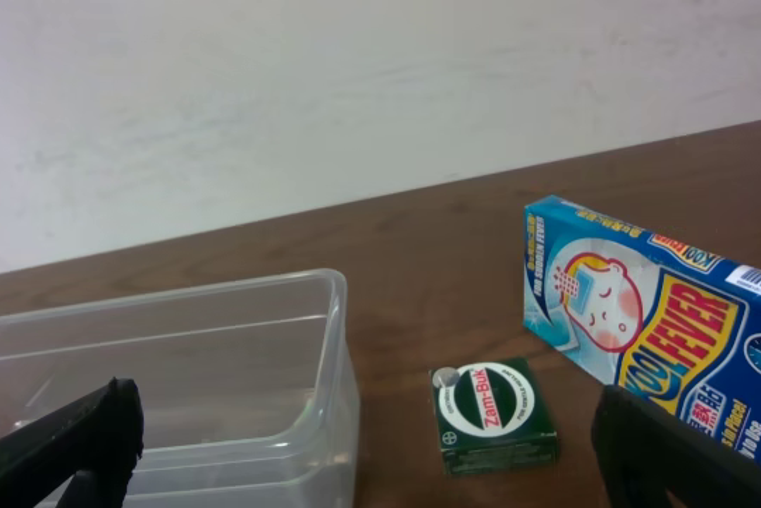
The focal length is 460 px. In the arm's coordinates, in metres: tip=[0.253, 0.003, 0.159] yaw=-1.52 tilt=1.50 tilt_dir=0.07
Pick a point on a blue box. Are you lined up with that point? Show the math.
Blue box: pixel (691, 329)
Where the gripper would land if lowered vertically: below the image
Gap right in the image ~ 0.140 m
Gap up in the image ~ 0.113 m
Image right, in the arm's axes = (cos(yaw), sin(yaw)) = (cos(-1.52), sin(-1.52)) = (0.051, -0.999)
Image up, in the arm's axes = (-sin(yaw), cos(yaw)) = (0.999, 0.051)
Move = gap right * image right + gap up * image up = 0.140 * (0.051, -0.999) + 0.113 * (0.999, 0.051) = (0.120, -0.134) m
Target = tip + move = (0.253, 0.003) + (0.120, -0.134) = (0.373, -0.131) m
Distance to move = sqrt(0.120**2 + (-0.134)**2) = 0.180 m
Lined up (within 0.02 m)? 0.180 >= 0.02, so no
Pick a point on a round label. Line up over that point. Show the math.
Round label: pixel (488, 401)
Where the gripper would land if lowered vertically: below the image
Gap right in the image ~ 0.038 m
Gap up in the image ~ 0.127 m
Image right, in the arm's axes = (cos(yaw), sin(yaw)) = (cos(-1.52), sin(-1.52)) = (0.051, -0.999)
Image up, in the arm's axes = (-sin(yaw), cos(yaw)) = (0.999, 0.051)
Move = gap right * image right + gap up * image up = 0.038 * (0.051, -0.999) + 0.127 * (0.999, 0.051) = (0.129, -0.031) m
Target = tip + move = (0.253, 0.003) + (0.129, -0.031) = (0.382, -0.028) m
Distance to move = sqrt(0.129**2 + (-0.031)**2) = 0.133 m
Already lined up (within 0.02 m)? 0.133 >= 0.02, so no
